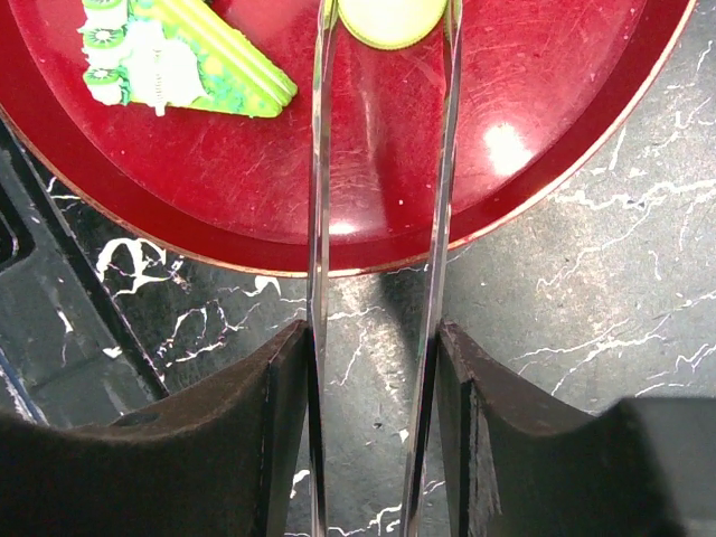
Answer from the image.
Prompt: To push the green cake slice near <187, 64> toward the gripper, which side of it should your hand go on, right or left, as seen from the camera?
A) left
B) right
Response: A) left

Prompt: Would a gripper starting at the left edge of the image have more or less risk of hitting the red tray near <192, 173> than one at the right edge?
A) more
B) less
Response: A) more

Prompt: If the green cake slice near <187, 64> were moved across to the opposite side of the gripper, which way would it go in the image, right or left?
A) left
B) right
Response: B) right

